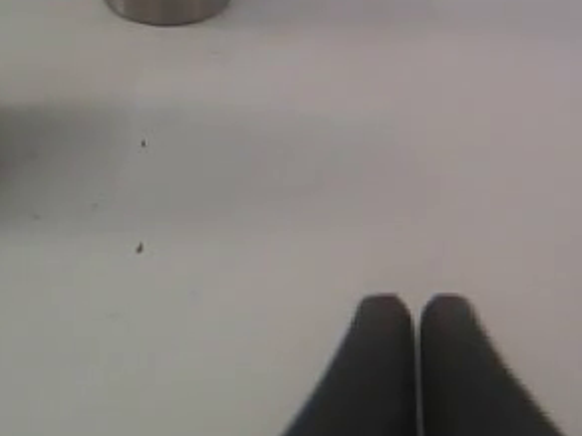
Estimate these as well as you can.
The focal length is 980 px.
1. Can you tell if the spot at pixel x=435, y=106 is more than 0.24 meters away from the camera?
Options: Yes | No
Yes
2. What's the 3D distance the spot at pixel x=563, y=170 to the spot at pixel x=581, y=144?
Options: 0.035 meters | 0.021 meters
0.021 meters
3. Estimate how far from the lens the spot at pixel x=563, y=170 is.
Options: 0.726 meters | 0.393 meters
0.393 meters
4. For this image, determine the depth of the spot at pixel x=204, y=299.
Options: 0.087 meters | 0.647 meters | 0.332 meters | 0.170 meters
0.332 meters
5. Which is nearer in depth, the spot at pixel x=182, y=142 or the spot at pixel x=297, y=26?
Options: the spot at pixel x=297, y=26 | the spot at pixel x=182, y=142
the spot at pixel x=182, y=142
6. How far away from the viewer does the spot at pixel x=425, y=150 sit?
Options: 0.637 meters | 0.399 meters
0.399 meters
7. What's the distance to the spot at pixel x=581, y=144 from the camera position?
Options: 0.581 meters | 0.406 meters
0.406 meters
